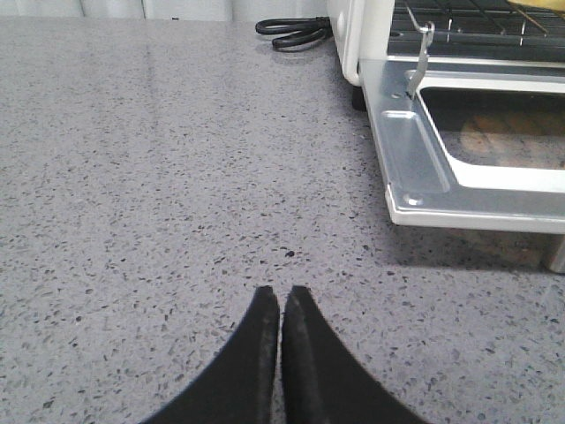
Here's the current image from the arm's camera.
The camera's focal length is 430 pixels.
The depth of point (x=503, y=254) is 0.198m.
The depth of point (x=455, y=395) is 0.142m.
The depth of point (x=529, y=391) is 0.143m.
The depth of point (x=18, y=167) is 0.251m.
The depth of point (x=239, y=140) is 0.283m.
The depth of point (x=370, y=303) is 0.172m.
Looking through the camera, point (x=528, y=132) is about 0.298m away.
